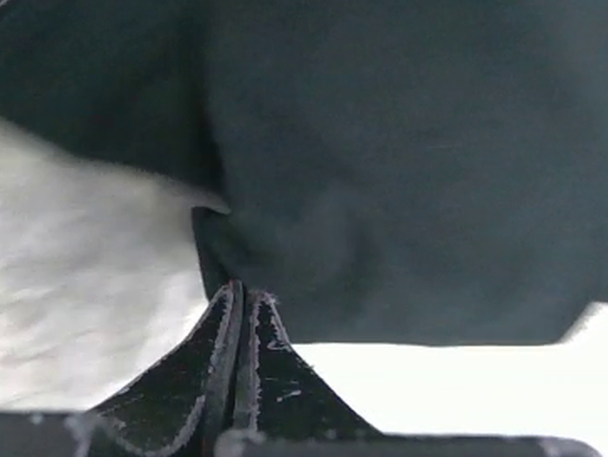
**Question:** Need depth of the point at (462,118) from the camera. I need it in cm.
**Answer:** 21.3cm

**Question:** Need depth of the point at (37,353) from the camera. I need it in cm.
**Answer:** 17.7cm

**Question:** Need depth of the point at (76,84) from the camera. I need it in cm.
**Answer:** 15.4cm

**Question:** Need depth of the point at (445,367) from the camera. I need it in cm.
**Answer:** 28.9cm

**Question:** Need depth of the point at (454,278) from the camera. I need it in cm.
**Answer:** 23.9cm

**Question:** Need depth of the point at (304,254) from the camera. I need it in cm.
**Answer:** 20.0cm

